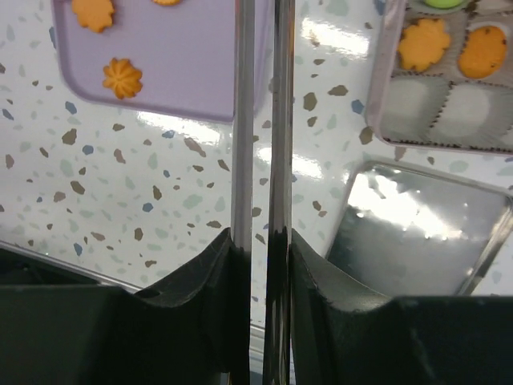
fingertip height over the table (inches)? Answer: ~8.6 inches
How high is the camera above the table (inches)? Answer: ~13.7 inches
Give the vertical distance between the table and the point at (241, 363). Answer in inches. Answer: ~10.8 inches
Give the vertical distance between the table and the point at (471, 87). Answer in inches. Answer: ~1.1 inches
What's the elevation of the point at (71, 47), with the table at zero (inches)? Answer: ~0.0 inches
